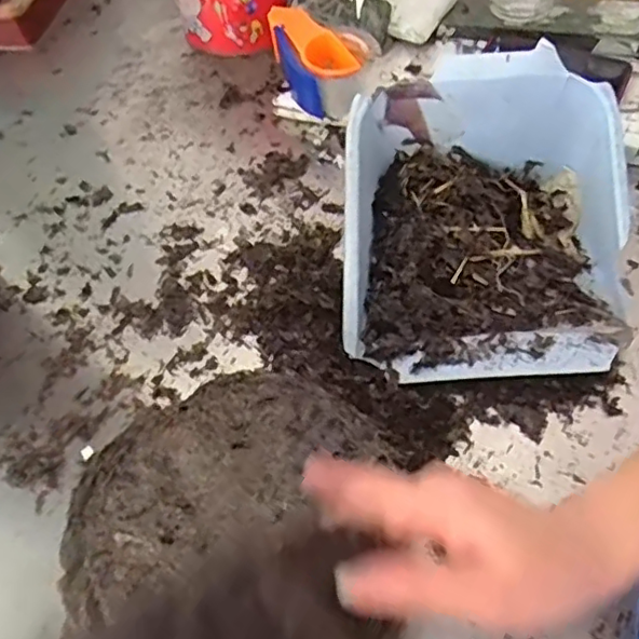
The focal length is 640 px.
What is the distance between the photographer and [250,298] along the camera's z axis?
2.075ft

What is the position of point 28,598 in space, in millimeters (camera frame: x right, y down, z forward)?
(-210, 202, 507)

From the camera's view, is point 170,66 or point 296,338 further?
point 170,66

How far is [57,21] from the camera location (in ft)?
3.235

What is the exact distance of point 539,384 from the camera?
527 millimetres

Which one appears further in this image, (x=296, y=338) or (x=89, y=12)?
(x=89, y=12)

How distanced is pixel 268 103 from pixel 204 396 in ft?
1.495

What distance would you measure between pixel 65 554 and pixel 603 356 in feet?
1.409

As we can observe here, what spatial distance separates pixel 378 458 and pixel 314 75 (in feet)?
1.491

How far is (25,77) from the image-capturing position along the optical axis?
91.2 centimetres

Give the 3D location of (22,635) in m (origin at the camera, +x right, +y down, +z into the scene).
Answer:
(-0.208, 0.221, 0.493)

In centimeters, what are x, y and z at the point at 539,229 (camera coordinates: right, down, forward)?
(21.8, -8.9, 61.3)

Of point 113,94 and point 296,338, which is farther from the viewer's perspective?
point 113,94

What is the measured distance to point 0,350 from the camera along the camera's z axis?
0.634 m

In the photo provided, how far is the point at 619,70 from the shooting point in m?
0.753

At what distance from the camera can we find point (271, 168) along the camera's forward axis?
0.730m

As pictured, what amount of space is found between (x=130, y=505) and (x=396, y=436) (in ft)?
0.670

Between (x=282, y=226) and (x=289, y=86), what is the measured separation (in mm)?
197

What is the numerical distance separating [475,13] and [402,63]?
123 mm

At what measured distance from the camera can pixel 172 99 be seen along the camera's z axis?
2.723ft

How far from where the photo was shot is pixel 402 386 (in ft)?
1.784

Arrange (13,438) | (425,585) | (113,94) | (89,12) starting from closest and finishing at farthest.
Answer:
(425,585)
(13,438)
(113,94)
(89,12)

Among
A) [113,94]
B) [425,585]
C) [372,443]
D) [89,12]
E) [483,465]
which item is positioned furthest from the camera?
[89,12]
